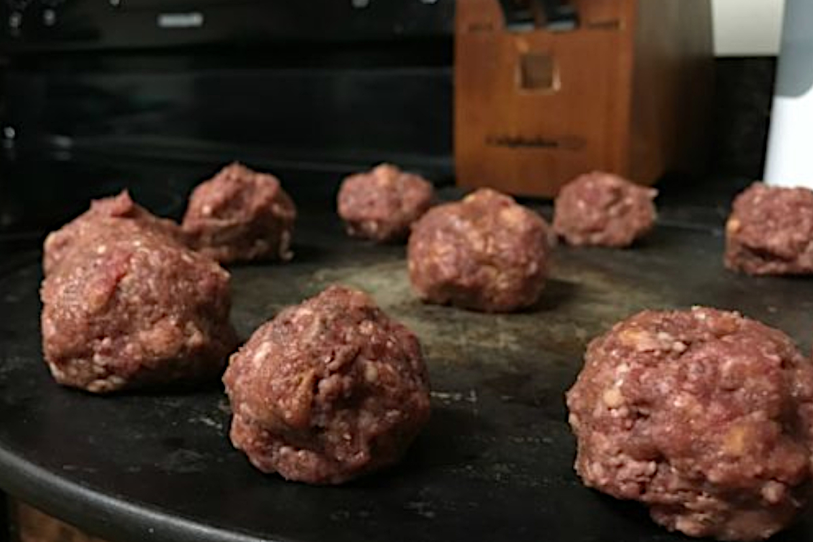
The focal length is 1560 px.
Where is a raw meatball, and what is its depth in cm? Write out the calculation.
Pixel: (328, 390)
Endpoints: (232, 432), (420, 351)
Size in pixels = sqrt((420 - 232)^2 + (432 - 351)^2) = 205 px
Actual size ≈ 4.7 cm
Depth = focal length * actual size / size in pixels = 1560 * 4.7 / 205 = 35.8 cm
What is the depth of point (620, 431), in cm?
33.6
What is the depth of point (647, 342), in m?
0.341
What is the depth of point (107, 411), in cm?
39.5
